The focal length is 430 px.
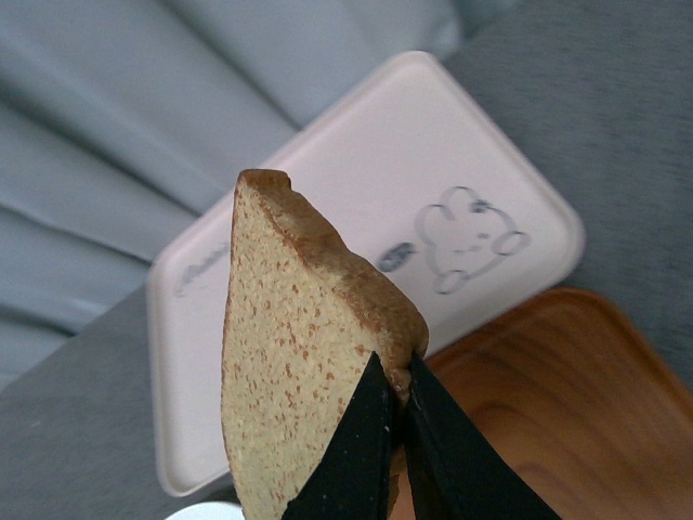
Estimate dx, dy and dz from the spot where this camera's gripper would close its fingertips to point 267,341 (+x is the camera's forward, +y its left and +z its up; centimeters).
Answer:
(3.7, 3.3, -0.2)

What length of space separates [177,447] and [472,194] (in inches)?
12.82

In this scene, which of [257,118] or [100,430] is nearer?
[257,118]

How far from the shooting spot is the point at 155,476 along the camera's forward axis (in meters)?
0.382

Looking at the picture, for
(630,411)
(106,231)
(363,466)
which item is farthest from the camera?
(106,231)

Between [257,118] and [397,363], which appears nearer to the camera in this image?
[397,363]

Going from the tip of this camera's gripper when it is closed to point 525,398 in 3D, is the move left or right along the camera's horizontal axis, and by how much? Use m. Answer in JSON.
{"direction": "right", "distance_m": 0.091}

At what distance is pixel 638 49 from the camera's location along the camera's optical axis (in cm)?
27.9

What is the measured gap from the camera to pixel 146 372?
1.453 ft

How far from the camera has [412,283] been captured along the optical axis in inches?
12.08

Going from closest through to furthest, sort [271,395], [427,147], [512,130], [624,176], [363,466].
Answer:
1. [363,466]
2. [271,395]
3. [624,176]
4. [512,130]
5. [427,147]

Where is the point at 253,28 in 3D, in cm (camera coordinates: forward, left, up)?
(33.2, 7.2, 18.3)

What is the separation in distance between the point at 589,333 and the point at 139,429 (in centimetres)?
40.2

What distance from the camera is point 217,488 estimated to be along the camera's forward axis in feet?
1.110

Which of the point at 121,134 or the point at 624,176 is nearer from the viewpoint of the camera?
the point at 624,176

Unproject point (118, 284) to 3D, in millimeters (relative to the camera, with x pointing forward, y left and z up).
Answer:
(501, 267, -23)

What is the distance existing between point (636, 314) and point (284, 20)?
1.029 ft

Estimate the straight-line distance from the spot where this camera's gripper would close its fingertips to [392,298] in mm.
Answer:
15

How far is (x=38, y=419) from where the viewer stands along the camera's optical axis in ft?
1.734

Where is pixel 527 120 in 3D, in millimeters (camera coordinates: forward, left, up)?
(305, -128, 103)

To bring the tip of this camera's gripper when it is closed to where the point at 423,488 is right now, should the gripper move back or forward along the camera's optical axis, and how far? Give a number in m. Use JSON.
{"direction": "back", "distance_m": 0.024}

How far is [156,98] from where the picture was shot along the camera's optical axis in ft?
1.111

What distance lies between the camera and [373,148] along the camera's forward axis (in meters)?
0.373

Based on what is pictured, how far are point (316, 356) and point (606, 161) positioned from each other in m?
0.243

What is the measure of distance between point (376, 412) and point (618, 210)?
0.783 feet

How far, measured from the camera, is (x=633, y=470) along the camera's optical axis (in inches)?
7.96

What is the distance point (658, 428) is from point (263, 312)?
0.643 ft
